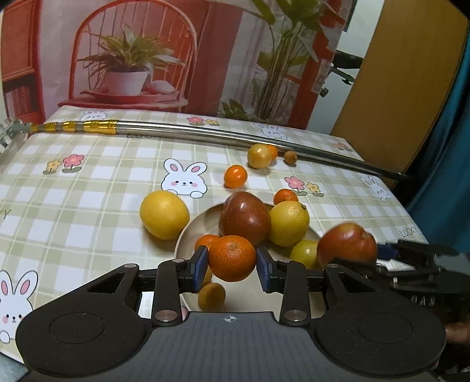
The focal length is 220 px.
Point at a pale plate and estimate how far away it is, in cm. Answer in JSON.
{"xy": [203, 226], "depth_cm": 25.8}
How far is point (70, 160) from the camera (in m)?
0.30
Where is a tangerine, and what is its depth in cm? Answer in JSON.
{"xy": [231, 258], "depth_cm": 13.8}
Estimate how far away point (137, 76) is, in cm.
56.2
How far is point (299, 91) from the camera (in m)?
0.72
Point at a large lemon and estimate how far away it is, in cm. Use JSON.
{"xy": [164, 214], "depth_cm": 22.2}
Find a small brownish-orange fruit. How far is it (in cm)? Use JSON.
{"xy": [211, 295], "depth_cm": 18.5}
